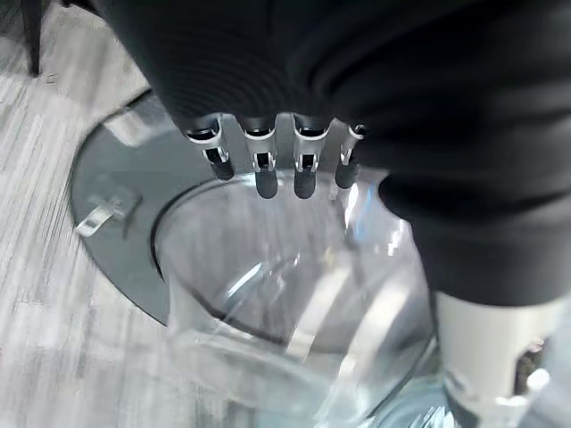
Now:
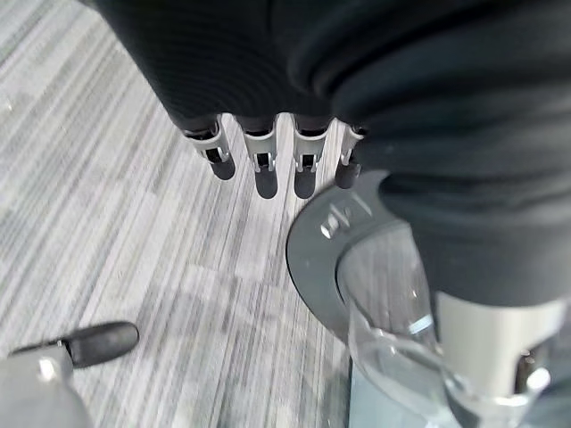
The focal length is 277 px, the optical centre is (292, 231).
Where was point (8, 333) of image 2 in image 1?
out of view
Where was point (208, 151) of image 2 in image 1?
on the gripper
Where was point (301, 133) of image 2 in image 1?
on the gripper
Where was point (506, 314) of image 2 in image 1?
on the gripper
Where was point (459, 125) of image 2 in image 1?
on the gripper
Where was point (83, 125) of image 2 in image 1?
out of view
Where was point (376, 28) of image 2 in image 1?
on the gripper
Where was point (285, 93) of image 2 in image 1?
on the gripper
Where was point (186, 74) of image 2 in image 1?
on the gripper
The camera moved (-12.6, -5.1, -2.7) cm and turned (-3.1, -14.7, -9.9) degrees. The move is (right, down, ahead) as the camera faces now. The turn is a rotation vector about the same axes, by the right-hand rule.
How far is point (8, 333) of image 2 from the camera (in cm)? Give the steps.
In image 1: out of view, so can't triangulate
Estimated depth ≈ 45.4 cm
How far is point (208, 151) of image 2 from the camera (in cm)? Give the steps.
In image 1: it moves with the camera, so can't triangulate
Estimated depth ≈ 13.6 cm
